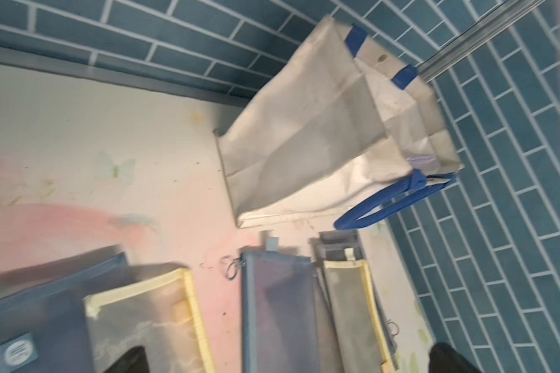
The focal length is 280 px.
### How far must the fingertips go to be at the bag located at (309, 143)? A rough figure will do.
About 28 cm.

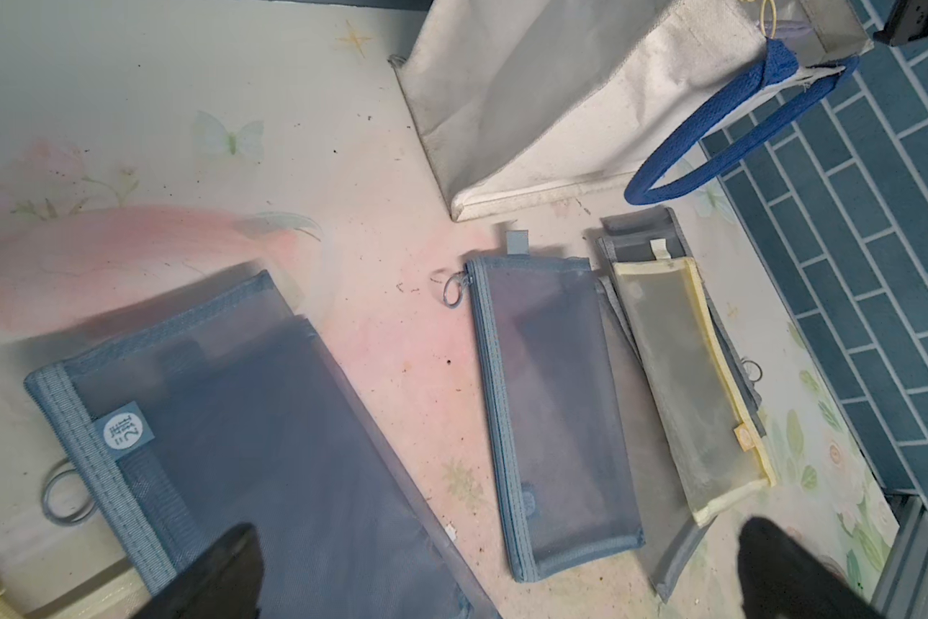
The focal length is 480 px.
### How far must the fingertips go to be at the off-white canvas bag located at (571, 35)? A rough figure will do.
About 29 cm.

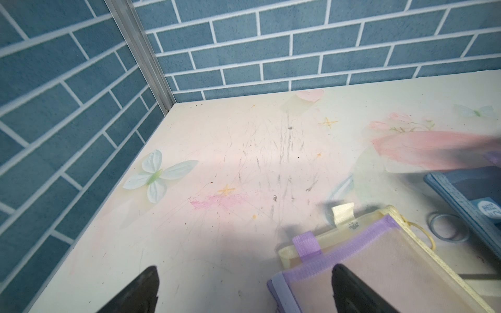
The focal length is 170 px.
### How far must the fingertips go to be at the purple pouch located at (380, 270)? A rough figure will do.
About 13 cm.

